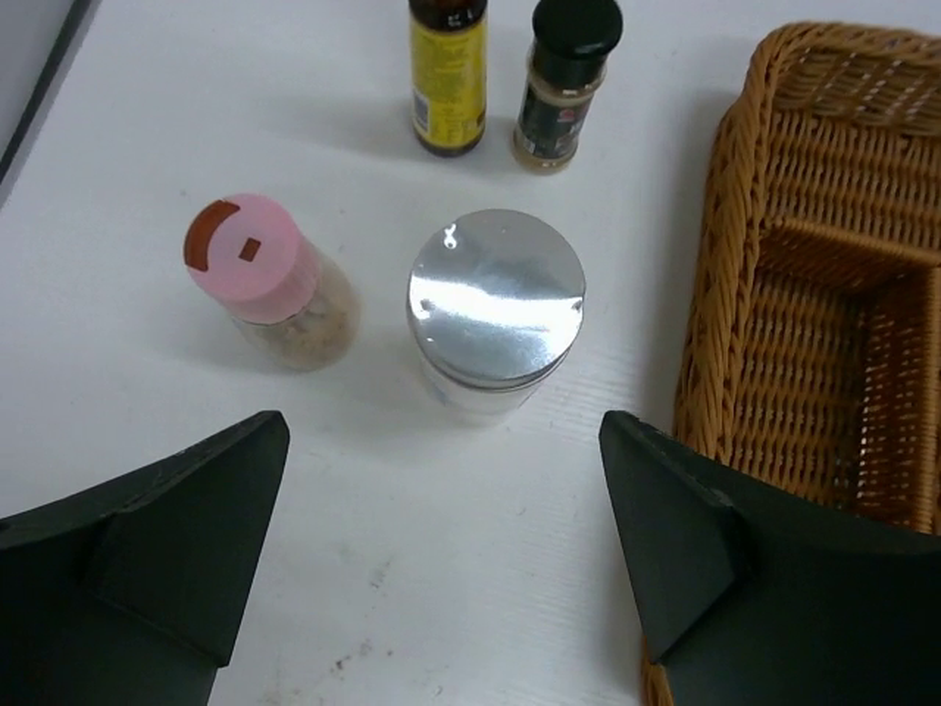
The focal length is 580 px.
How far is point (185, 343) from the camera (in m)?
0.331
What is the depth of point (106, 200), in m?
0.348
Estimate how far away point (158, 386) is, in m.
0.326
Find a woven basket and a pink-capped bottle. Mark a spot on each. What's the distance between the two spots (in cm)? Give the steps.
Woven basket: pixel (809, 389), depth ≈ 32.5 cm
Pink-capped bottle: pixel (288, 297), depth ≈ 24.0 cm
Gap across the image ≈ 27.5 cm
Depth gap = 32.5 - 24.0 = 8.5 cm
Straight-line distance = √(gap across the image² + depth gap²) = √(27.5² + 8.5²) = 28.8 cm
